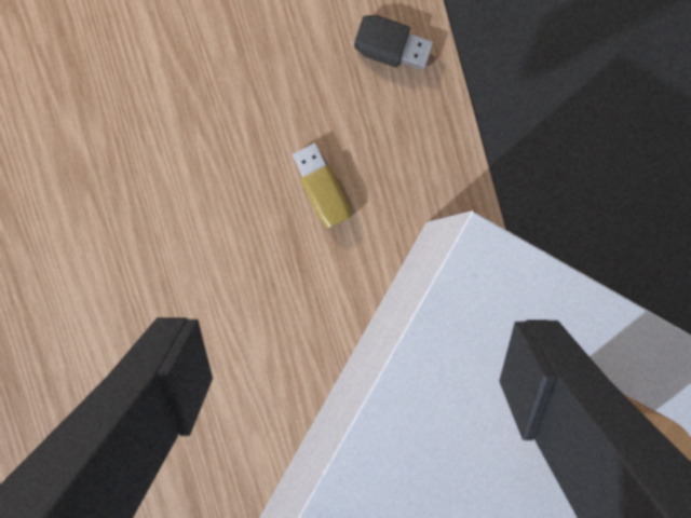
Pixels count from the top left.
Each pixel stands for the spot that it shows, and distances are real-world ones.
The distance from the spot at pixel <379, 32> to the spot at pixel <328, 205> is 8.1 centimeters.
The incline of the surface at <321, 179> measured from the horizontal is 0 degrees.
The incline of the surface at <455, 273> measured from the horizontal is 0 degrees.
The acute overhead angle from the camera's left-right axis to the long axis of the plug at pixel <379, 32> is 19 degrees.
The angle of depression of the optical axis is 88 degrees.
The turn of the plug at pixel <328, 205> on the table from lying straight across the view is 64 degrees.
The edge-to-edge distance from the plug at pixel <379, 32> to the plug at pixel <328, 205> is 4.7 centimeters.
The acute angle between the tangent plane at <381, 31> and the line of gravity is 90 degrees.
